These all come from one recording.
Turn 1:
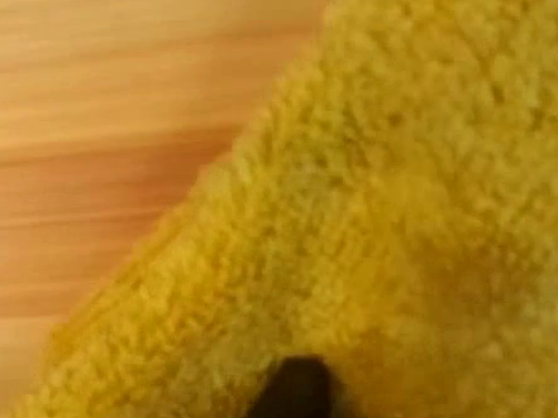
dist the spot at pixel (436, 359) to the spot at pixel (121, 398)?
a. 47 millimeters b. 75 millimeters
a.
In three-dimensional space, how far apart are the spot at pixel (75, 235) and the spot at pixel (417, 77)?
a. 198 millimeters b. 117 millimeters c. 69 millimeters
c.
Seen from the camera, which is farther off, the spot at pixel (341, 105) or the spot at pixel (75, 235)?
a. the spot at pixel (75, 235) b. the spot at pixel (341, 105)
a.
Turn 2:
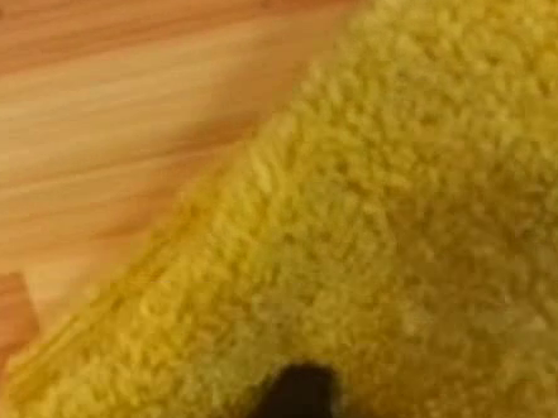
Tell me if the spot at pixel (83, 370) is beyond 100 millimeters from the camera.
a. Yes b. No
a.
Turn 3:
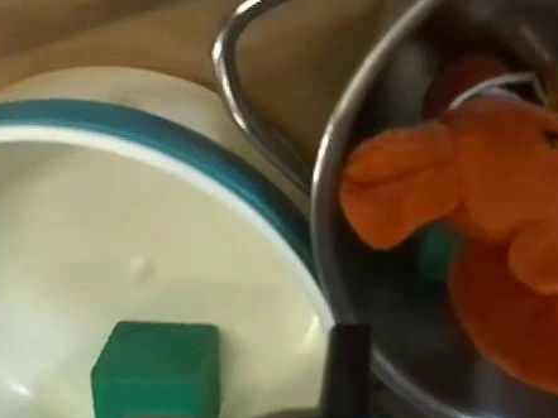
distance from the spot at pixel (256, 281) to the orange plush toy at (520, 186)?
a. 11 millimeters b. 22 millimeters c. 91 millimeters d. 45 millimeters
c.
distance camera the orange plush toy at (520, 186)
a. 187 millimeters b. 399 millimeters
a.
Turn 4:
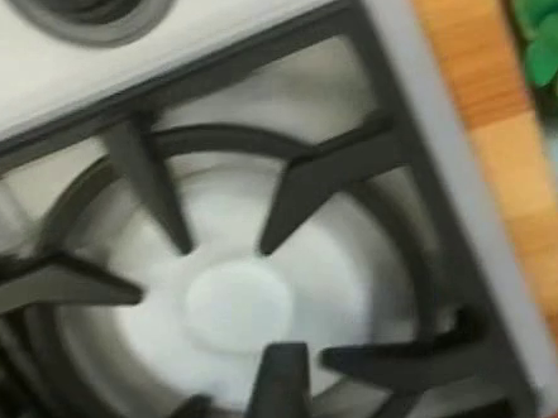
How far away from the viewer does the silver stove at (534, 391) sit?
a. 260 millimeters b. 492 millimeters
a.
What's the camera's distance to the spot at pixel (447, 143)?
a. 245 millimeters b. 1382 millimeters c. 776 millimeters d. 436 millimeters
a.
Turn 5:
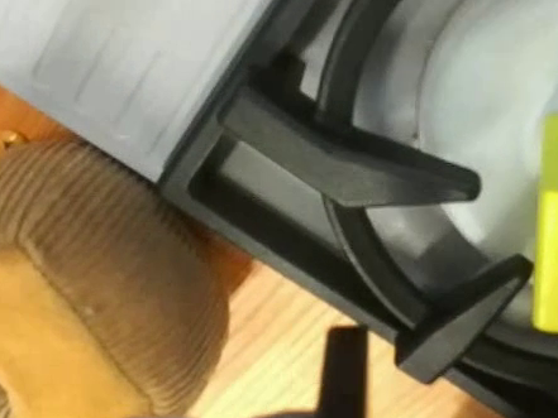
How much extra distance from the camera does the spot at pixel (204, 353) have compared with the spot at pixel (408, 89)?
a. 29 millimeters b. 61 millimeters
a.
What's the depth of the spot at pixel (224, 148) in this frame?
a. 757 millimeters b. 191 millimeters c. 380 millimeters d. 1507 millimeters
b.
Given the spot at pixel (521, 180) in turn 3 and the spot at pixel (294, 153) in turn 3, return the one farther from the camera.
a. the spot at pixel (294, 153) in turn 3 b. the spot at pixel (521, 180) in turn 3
a.
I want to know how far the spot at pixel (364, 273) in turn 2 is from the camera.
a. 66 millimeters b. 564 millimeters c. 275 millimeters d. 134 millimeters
d.
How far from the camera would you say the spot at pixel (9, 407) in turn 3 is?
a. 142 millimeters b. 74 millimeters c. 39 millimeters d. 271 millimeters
d.
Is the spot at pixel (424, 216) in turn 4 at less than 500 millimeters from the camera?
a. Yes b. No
a.
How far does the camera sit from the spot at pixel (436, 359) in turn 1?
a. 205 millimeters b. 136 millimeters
b.
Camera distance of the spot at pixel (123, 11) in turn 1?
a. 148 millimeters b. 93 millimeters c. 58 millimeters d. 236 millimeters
a.
